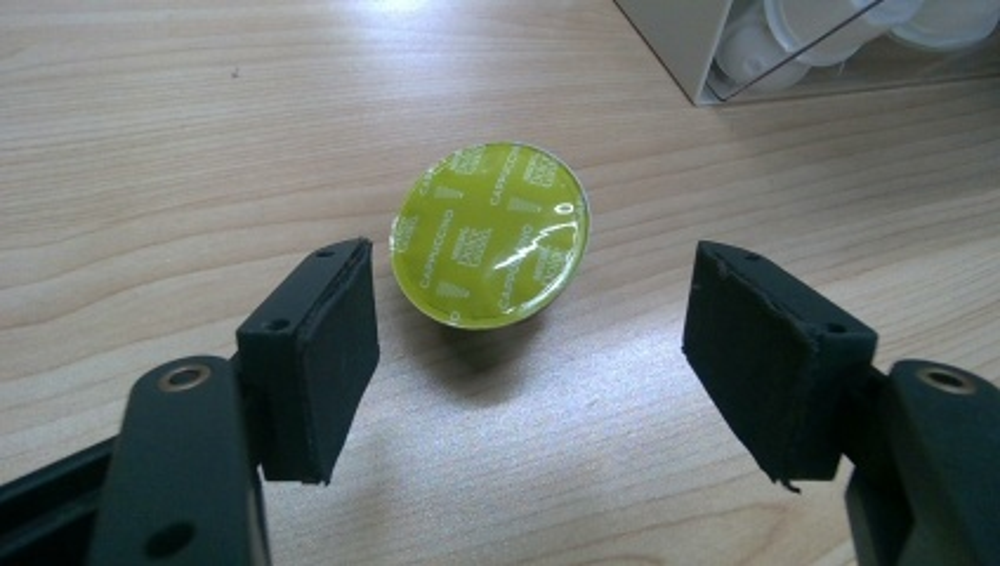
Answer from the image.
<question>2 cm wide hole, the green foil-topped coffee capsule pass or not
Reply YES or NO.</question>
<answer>NO</answer>
